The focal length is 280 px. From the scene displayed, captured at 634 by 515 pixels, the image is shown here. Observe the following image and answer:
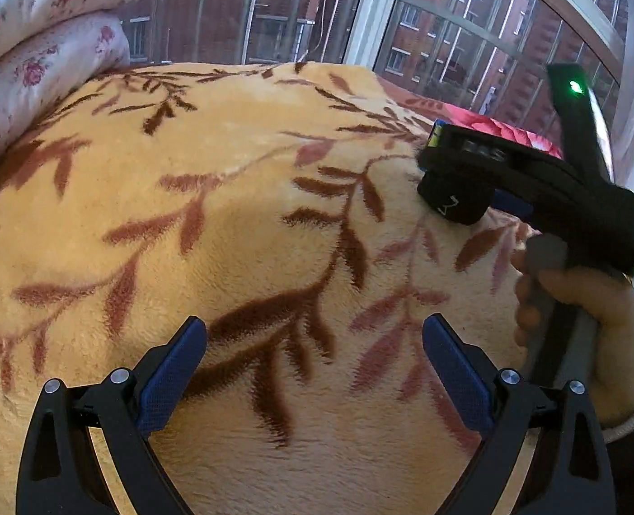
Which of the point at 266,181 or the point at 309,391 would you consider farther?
the point at 266,181

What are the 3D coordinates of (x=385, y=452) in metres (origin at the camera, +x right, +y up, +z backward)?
(0.029, -0.084, -0.095)

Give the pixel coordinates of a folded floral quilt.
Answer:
(21,54)

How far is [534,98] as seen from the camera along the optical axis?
49.3 centimetres

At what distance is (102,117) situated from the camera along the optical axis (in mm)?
196

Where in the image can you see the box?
[435, 133]

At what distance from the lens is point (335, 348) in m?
0.13

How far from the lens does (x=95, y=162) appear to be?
0.528 feet

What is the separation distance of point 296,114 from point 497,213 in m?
0.25

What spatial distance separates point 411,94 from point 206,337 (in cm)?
53.8

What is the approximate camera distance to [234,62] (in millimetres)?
504

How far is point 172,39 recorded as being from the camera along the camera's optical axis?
1.432ft

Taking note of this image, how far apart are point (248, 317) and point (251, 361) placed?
0.02 meters

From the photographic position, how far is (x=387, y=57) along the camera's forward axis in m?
0.49

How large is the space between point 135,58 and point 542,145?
103.6cm

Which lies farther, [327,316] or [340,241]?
[340,241]

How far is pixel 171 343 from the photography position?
87 mm

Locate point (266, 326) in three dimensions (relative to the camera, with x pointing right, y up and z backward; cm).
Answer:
(-2.4, -3.3, -12.8)

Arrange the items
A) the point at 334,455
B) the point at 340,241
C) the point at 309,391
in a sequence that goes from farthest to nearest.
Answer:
1. the point at 340,241
2. the point at 309,391
3. the point at 334,455
